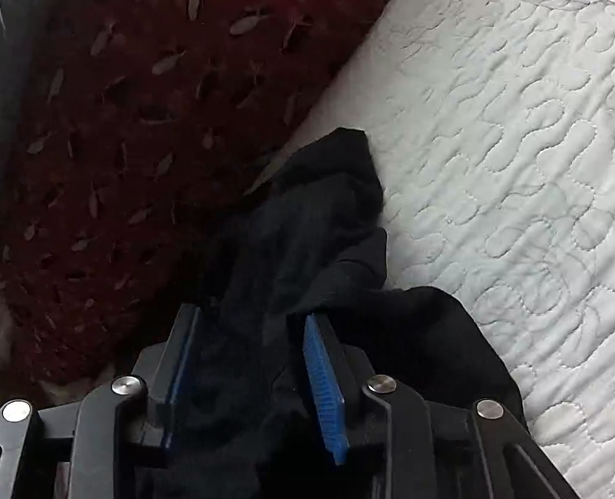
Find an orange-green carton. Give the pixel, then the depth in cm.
I can't tell, because I don't see any orange-green carton.
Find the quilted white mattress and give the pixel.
(543,143)
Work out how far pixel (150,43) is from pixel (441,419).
~40.4 cm
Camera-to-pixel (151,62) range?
33.9 cm.
